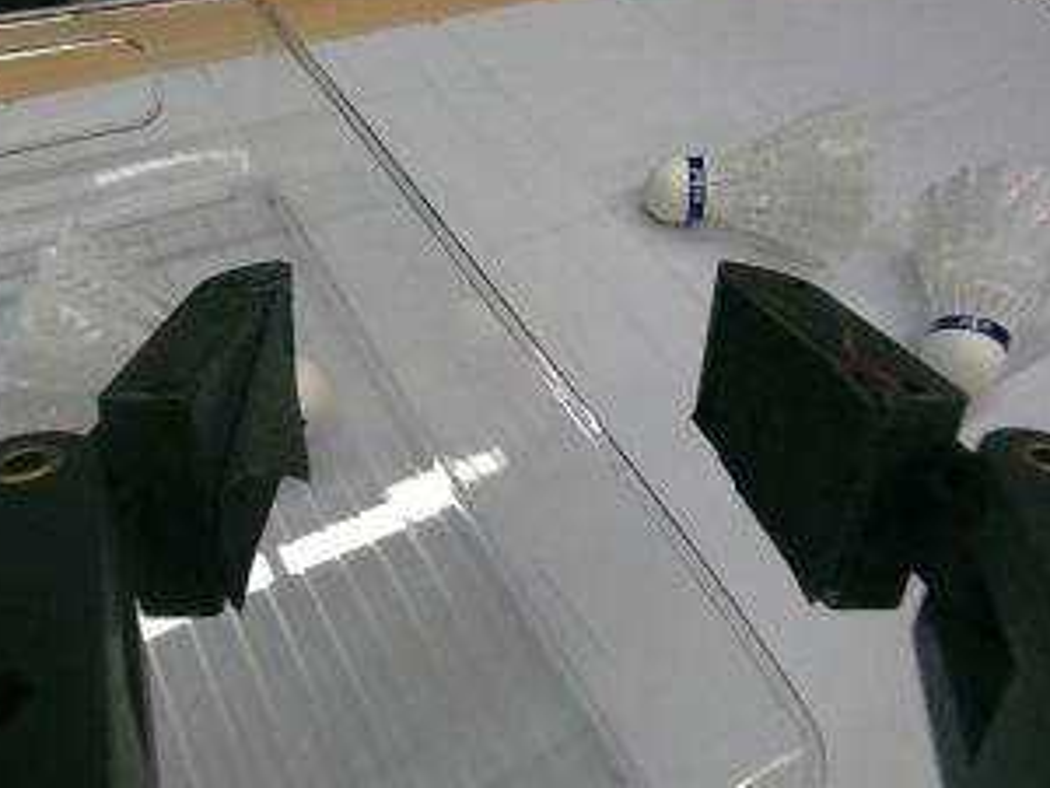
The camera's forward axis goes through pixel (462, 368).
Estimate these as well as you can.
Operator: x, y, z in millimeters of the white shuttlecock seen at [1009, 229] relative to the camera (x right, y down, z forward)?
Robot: (193, -49, 266)
